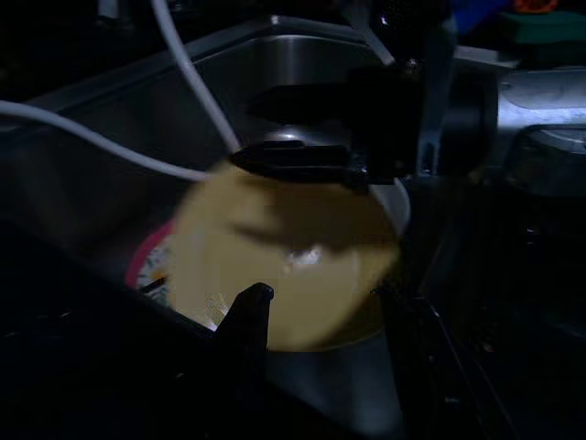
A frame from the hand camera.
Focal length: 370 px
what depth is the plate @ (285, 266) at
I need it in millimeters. approximately 285 millimeters
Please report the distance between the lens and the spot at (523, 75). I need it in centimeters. approximately 18.4 centimeters
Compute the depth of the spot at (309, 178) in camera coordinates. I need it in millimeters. approximately 219 millimeters
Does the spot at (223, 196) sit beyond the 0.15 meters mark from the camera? yes
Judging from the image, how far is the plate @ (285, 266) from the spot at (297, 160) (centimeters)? approximately 9.7 centimeters
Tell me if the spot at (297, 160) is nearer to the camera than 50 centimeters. yes
